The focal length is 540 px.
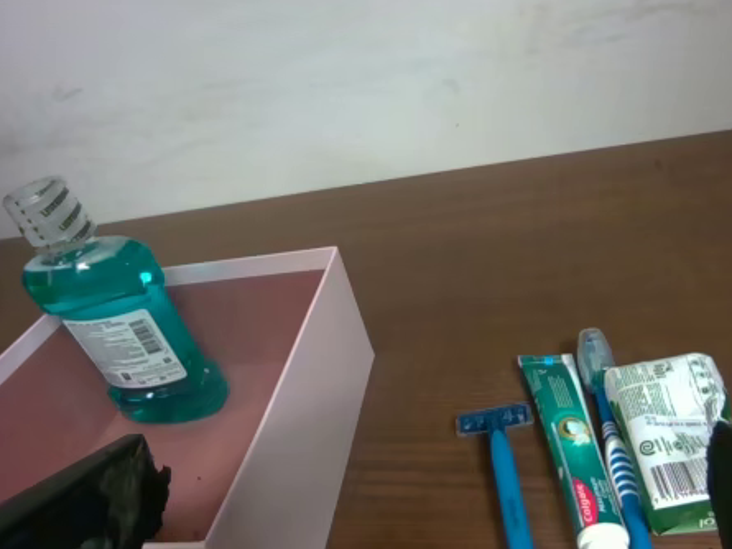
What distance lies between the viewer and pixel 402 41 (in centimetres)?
54.9

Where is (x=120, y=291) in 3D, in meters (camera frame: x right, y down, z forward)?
(-0.136, 0.010, 0.311)

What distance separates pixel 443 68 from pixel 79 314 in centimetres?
41.8

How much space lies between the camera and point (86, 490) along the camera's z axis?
0.253 ft

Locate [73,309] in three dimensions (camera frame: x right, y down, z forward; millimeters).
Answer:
(-166, 20, 318)

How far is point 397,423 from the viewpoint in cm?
32.4

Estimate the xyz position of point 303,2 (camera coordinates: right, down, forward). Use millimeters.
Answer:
(-63, -279, 548)

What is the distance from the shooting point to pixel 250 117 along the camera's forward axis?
0.634 metres

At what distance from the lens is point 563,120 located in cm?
55.8

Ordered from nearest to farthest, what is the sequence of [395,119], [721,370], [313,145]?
[721,370], [395,119], [313,145]

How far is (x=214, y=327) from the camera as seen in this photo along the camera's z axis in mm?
393

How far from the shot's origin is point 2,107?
695mm

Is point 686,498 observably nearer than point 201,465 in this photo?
Yes

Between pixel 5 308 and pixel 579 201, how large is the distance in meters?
0.616

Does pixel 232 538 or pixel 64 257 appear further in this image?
pixel 64 257

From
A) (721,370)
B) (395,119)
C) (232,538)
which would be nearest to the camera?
(232,538)

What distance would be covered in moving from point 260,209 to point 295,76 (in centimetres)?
16.5

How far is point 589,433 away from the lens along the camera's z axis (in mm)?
258

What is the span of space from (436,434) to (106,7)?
0.576 m

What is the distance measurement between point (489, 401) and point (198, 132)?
0.503 meters

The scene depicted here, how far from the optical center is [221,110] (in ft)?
2.087

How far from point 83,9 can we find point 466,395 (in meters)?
0.588

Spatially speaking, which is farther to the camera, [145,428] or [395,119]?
[395,119]
